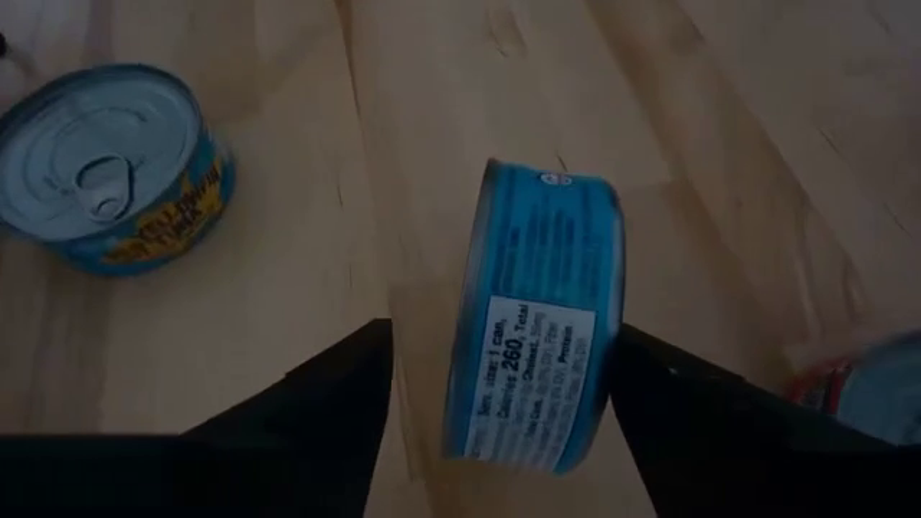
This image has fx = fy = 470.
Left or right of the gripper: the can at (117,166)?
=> left
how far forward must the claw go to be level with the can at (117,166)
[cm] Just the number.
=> 7.9
